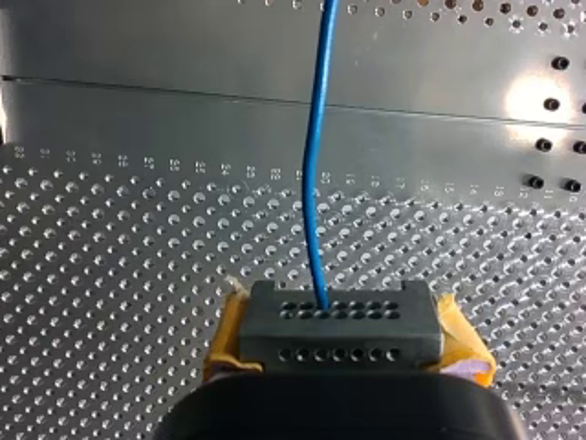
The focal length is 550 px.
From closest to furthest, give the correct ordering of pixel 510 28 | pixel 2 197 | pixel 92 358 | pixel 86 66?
pixel 510 28 < pixel 86 66 < pixel 2 197 < pixel 92 358

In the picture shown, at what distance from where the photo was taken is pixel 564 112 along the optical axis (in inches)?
16.31

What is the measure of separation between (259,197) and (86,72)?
157 mm

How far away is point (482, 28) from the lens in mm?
402

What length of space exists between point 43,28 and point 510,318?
434mm

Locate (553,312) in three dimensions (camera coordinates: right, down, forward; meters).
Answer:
(0.225, 0.080, 0.461)

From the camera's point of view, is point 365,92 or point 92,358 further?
point 92,358

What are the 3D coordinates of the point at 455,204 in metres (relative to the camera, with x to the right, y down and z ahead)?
(0.131, -0.013, 0.439)

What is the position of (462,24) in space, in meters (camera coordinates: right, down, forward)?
(0.124, -0.143, 0.402)

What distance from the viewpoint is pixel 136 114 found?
435 mm

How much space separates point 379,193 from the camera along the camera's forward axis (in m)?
0.440

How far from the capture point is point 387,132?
427mm

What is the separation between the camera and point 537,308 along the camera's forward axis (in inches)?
18.13

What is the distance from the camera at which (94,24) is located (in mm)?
418

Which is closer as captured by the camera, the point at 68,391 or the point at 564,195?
the point at 564,195

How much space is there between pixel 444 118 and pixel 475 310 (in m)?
0.169

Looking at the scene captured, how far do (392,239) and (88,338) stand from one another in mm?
276

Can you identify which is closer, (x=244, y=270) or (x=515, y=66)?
(x=515, y=66)

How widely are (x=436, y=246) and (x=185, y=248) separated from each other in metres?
0.208

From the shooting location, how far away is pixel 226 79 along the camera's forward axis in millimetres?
423

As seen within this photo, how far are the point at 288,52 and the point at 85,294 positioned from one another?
0.262 m

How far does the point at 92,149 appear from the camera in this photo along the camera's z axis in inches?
17.49

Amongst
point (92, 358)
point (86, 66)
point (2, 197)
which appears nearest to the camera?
point (86, 66)
